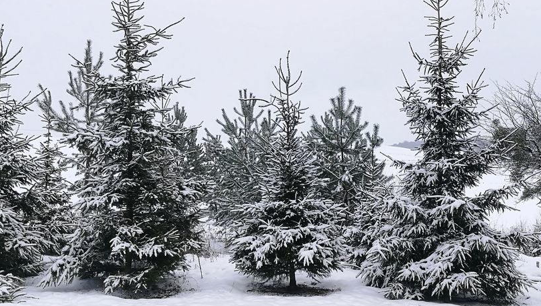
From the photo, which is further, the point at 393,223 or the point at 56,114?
the point at 56,114

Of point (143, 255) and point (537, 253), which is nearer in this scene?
point (143, 255)

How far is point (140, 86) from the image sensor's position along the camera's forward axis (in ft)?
30.2

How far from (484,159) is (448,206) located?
128 cm

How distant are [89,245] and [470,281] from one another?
23.6 ft

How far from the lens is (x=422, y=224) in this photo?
866 centimetres

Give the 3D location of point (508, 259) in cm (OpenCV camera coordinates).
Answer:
(438, 195, 808)

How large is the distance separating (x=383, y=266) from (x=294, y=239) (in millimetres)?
2023

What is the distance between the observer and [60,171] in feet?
38.5

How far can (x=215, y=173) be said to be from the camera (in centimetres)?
1723

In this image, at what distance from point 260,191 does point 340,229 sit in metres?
1.93

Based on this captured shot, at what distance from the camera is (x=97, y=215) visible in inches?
355

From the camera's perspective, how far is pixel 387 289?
29.3 feet

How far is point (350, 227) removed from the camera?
33.7 feet

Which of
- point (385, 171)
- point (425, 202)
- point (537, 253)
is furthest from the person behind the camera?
point (385, 171)

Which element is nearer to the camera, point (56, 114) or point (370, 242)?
point (370, 242)

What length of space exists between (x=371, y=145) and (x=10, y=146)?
385 inches

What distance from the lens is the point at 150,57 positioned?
945 centimetres

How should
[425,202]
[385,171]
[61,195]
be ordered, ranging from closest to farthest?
[425,202]
[61,195]
[385,171]

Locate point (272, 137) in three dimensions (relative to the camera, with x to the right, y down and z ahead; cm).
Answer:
(7, -45, 1267)

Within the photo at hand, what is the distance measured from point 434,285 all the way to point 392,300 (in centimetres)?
88

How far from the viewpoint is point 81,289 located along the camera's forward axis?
9504 millimetres

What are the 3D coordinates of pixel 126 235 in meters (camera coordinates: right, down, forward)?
(-2.68, 1.54, 8.81)
